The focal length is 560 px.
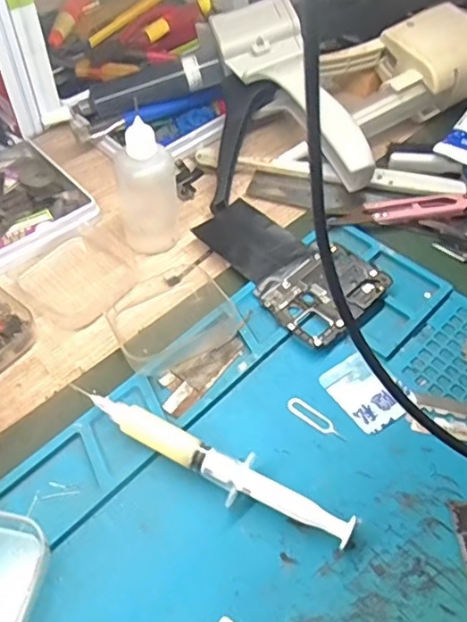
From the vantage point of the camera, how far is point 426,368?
301mm

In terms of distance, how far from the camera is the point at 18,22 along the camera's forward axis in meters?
0.365

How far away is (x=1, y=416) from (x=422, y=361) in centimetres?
22.2

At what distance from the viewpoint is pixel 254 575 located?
9.29 inches

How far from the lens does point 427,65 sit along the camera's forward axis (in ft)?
1.311

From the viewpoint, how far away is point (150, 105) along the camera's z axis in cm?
42.1

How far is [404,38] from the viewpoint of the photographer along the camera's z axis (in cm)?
41.1

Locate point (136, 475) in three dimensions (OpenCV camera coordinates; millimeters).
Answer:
(-45, 76, 259)

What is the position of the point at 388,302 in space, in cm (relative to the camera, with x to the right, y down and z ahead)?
(8.8, -0.4, 32.3)

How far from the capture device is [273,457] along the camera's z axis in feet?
0.882

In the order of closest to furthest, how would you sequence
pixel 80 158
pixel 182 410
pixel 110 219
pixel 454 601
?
1. pixel 454 601
2. pixel 182 410
3. pixel 110 219
4. pixel 80 158

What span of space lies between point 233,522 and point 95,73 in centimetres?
35.2

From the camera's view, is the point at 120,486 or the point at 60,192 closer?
the point at 120,486

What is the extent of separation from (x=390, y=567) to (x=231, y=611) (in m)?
0.070

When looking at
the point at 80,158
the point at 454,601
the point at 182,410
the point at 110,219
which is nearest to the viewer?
the point at 454,601

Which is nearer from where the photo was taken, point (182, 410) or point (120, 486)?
point (120, 486)

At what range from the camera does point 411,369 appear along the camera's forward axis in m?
0.301

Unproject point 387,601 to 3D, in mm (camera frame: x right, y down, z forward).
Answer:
(63, 119, 230)

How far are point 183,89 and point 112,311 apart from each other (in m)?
0.190

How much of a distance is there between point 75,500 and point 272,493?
89 millimetres

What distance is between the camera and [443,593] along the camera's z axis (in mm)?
232

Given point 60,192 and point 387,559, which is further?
point 60,192

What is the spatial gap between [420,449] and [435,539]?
0.042 metres
